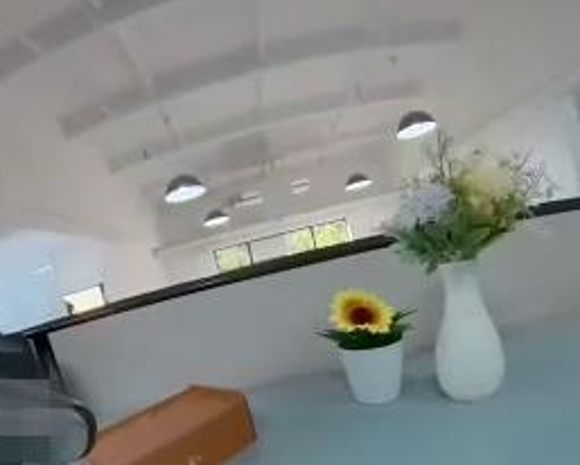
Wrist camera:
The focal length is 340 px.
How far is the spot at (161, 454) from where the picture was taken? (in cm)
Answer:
32
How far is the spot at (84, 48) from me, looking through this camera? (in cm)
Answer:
297
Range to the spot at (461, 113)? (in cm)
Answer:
496
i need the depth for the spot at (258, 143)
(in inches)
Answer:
211
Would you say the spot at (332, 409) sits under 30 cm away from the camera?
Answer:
no
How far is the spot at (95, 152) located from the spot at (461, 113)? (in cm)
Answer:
514
